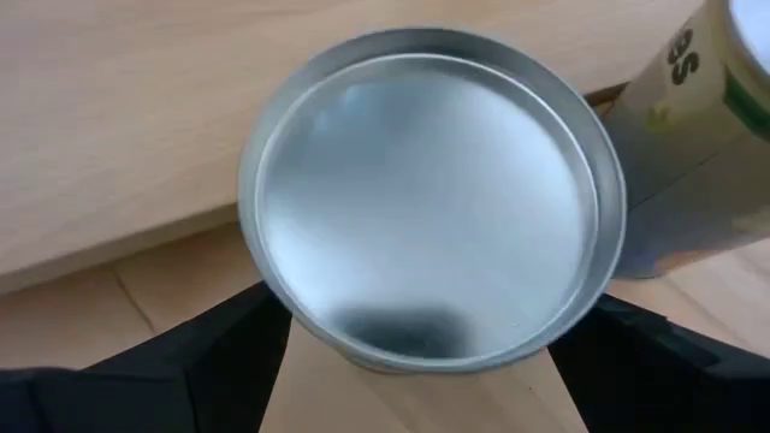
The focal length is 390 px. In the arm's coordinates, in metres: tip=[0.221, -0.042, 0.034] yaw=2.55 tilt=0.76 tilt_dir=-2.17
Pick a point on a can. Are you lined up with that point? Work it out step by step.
Can: at (430, 191)
Going straight down, the gripper lands at: (420, 285)
Gap right in the picture ~ -0.001 m
Gap up in the picture ~ 0.012 m
Picture right, in the arm's axes = (cos(yaw), sin(yaw)) = (cos(2.55), sin(2.55)) = (-0.830, 0.558)
Picture up, in the arm's axes = (-sin(yaw), cos(yaw)) = (-0.558, -0.830)
Move = gap right * picture right + gap up * picture up = -0.001 * (-0.830, 0.558) + 0.012 * (-0.558, -0.830) = (-0.006, -0.011) m
Goal = tip + move = (0.221, -0.042) + (-0.006, -0.011) = (0.215, -0.053) m
Length of the move = sqrt((-0.006)**2 + (-0.011)**2) = 0.013 m
Lined up (within 0.02 m)? 0.013 < 0.02, so yes
